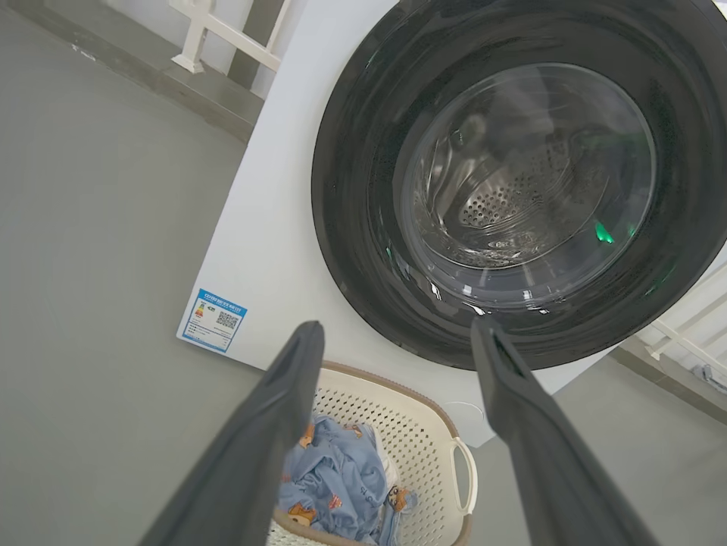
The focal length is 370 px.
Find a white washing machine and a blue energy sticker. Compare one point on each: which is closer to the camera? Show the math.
White washing machine: at (508, 152), depth ≈ 43.8 cm
Blue energy sticker: at (215, 317), depth ≈ 51.1 cm
Depths: 43.8 < 51.1
Closer to the camera: white washing machine
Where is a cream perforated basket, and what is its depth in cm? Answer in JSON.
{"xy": [357, 396], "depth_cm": 56.0}
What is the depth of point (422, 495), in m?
0.546
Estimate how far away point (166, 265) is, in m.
0.640
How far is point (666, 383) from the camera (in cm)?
165.7
